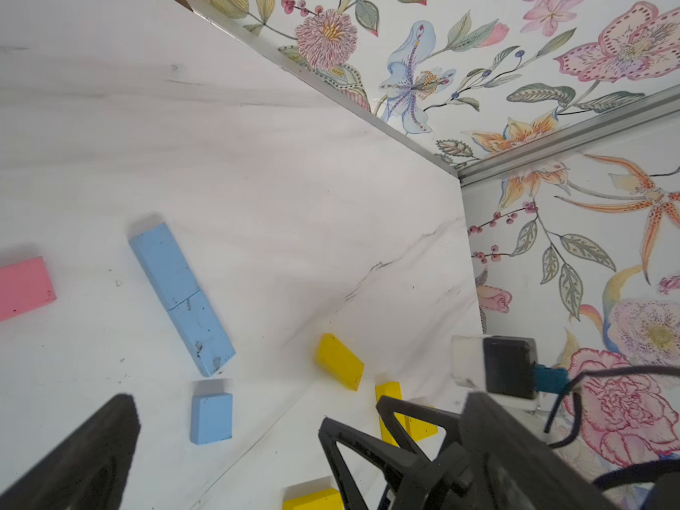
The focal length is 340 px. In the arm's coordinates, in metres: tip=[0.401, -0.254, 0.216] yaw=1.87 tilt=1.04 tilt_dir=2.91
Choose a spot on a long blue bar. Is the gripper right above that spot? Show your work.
Long blue bar: pixel (183, 298)
Going straight down, the gripper lands at: (110, 383)
Offset right in the image ≈ 0.039 m
Offset up in the image ≈ 0.057 m
Image right, in the arm's axes = (cos(yaw), sin(yaw)) = (cos(1.87), sin(1.87)) = (-0.295, 0.956)
Image up, in the arm's axes = (-sin(yaw), cos(yaw)) = (-0.956, -0.295)
Move = offset right × image right + offset up × image up = 0.039 × (-0.295, 0.956) + 0.057 × (-0.956, -0.295) = (-0.066, 0.020) m
Goal = tip + move = (0.401, -0.254) + (-0.066, 0.020) = (0.335, -0.234) m
Length of the move = √((-0.066)² + 0.020²) = 0.069 m
Lined up (within 0.02 m)? 0.069 ≥ 0.02, so no
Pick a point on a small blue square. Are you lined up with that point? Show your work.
Small blue square: pixel (211, 418)
Going straight down, the gripper lands at: (110, 383)
Offset right in the image ≈ 0.073 m
Offset up in the image ≈ -0.026 m
Image right, in the arm's axes = (cos(yaw), sin(yaw)) = (cos(1.87), sin(1.87)) = (-0.295, 0.956)
Image up, in the arm's axes = (-sin(yaw), cos(yaw)) = (-0.956, -0.295)
Move = offset right × image right + offset up × image up = 0.073 × (-0.295, 0.956) + (-0.026) × (-0.956, -0.295) = (0.003, 0.077) m
Goal = tip + move = (0.401, -0.254) + (0.003, 0.077) = (0.404, -0.177) m
Length of the move = √(0.003² + 0.077²) = 0.077 m
Lined up (within 0.02 m)? 0.077 ≥ 0.02, so no
